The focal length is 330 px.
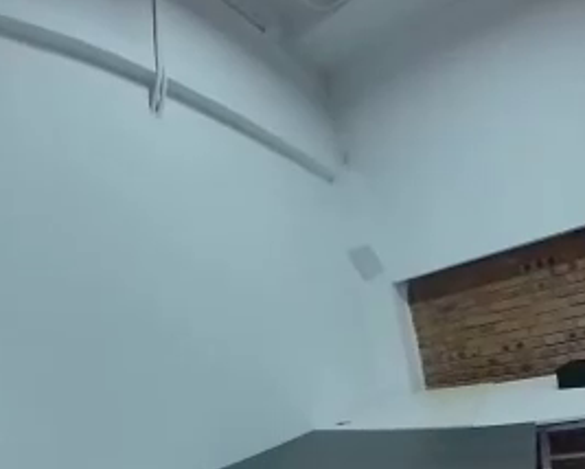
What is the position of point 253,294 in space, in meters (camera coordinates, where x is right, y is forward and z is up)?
(-0.138, 1.141, -0.208)

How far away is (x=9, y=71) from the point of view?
0.748 m

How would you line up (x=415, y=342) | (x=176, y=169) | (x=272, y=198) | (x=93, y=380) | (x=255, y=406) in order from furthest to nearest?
(x=415, y=342) → (x=272, y=198) → (x=176, y=169) → (x=255, y=406) → (x=93, y=380)

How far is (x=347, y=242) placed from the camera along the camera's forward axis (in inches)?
73.51

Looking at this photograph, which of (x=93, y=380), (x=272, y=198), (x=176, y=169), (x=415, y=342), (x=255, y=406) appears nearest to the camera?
(x=93, y=380)

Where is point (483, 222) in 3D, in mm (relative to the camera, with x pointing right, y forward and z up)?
(974, 1629, 98)

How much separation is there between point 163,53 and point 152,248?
807 mm

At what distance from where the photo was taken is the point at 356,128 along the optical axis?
221.3 centimetres

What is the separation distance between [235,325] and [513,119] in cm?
173.2

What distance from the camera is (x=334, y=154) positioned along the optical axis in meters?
2.076

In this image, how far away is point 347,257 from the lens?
1807mm

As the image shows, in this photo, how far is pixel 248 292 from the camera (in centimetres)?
112.9

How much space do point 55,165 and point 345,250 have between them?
55.63 inches

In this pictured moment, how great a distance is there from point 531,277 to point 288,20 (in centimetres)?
207.6

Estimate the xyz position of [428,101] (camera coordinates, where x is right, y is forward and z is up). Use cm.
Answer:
(79.4, 193.7, 80.3)

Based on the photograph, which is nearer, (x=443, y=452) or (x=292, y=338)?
(x=443, y=452)

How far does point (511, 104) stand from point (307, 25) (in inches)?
50.33

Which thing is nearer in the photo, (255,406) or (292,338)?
(255,406)

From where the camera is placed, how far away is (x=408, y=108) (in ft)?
6.583

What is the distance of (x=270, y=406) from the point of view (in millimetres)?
995

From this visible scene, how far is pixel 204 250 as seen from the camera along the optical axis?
3.452ft

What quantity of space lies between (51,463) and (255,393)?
63.6 cm
